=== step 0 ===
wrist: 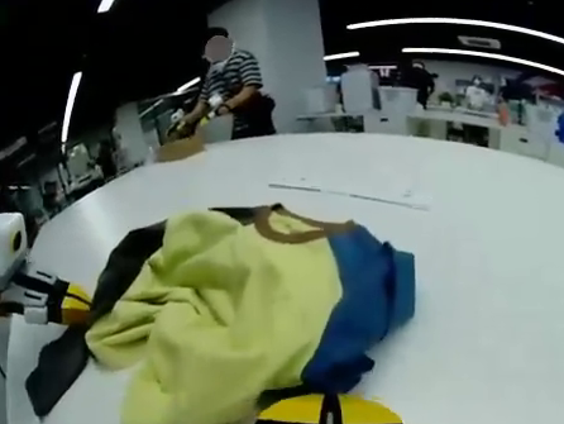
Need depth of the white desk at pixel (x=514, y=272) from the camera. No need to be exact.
18 centimetres
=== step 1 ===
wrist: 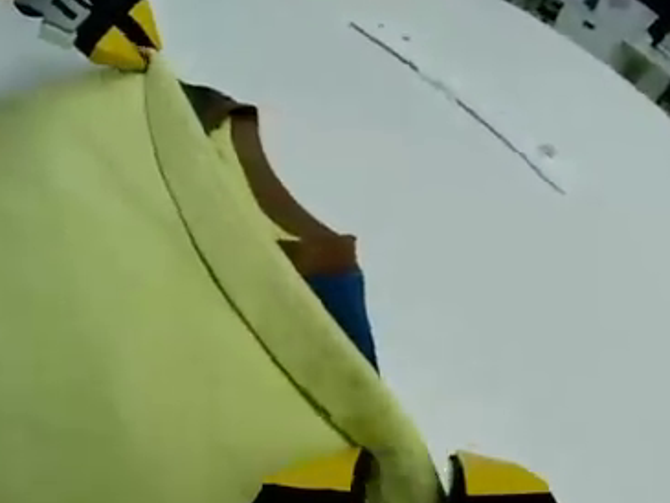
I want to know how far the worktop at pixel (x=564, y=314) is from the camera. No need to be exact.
18 centimetres
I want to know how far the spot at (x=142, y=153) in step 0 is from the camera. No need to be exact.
501 centimetres
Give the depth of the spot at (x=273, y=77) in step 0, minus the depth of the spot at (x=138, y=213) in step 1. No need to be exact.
240 centimetres
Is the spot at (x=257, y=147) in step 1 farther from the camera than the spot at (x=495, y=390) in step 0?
yes
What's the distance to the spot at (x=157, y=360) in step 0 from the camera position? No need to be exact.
13 centimetres
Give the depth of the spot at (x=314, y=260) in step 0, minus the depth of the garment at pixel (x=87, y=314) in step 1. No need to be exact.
12 centimetres
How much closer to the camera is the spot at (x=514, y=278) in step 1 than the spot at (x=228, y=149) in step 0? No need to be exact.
95 centimetres
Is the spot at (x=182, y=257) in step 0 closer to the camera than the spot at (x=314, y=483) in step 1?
no
